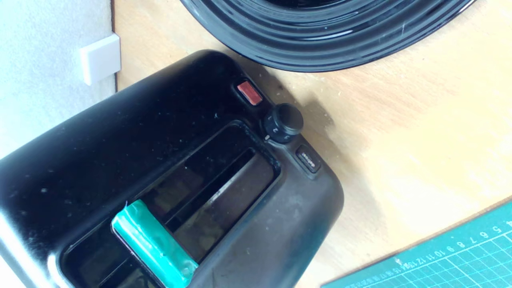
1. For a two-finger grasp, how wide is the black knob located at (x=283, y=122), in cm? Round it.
I'd say 4 cm.
